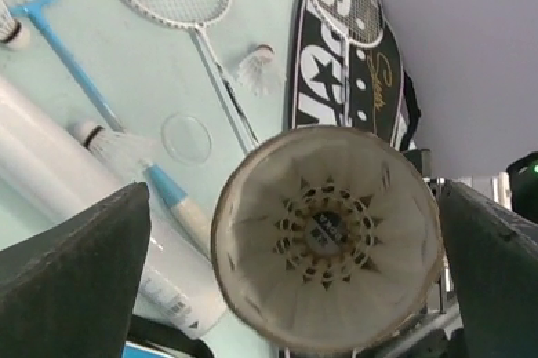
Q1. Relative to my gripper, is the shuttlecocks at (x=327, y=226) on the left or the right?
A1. right

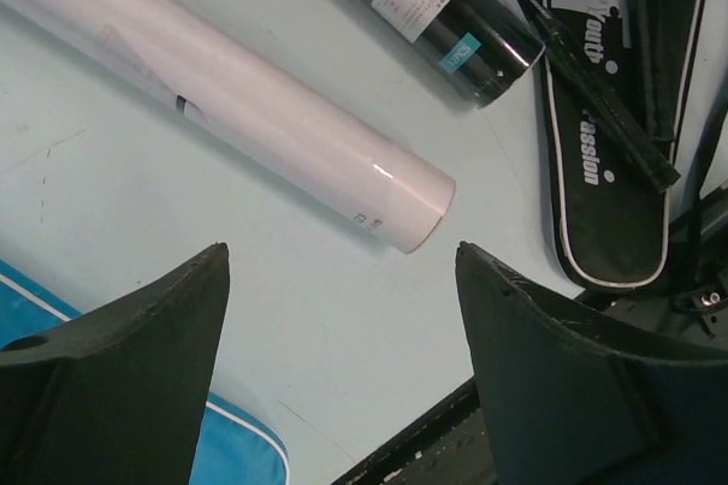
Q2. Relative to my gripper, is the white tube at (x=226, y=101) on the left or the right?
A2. left

